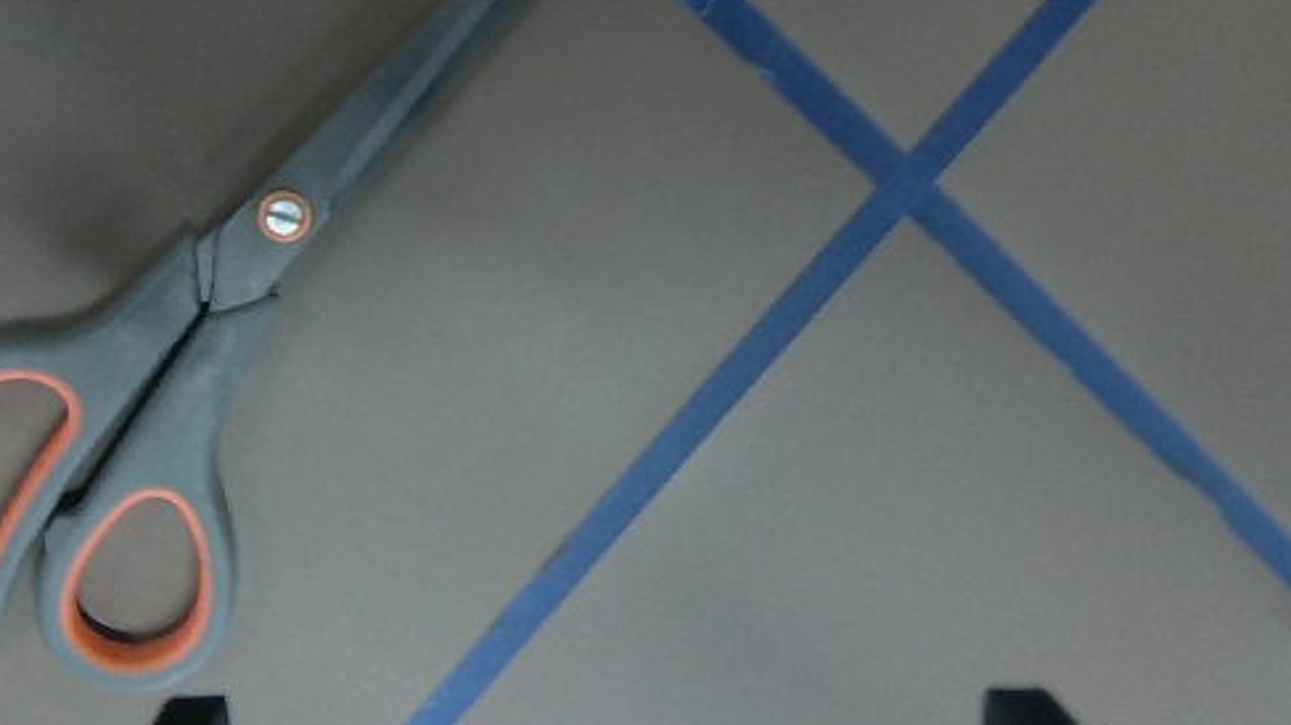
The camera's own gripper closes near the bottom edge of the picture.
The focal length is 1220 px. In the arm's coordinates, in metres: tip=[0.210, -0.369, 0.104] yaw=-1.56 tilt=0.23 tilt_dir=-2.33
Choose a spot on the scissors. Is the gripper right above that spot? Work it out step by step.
Scissors: at (144, 371)
Spot straight below the gripper: (470, 405)
Error right in the image ≈ -0.068 m
Error up in the image ≈ 0.016 m
Image right, in the arm's axes = (cos(yaw), sin(yaw)) = (cos(-1.56), sin(-1.56)) = (0.011, -1.000)
Image up, in the arm's axes = (-sin(yaw), cos(yaw)) = (1.000, 0.011)
Move = error right · image right + error up · image up = -0.068 · (0.011, -1.000) + 0.016 · (1.000, 0.011) = (0.015, 0.068) m
Goal = tip + move = (0.210, -0.369) + (0.015, 0.068) = (0.225, -0.301) m
Distance to move = √(0.015² + 0.068²) = 0.070 m
Lined up (within 0.02 m)? 0.070 ≥ 0.02, so no
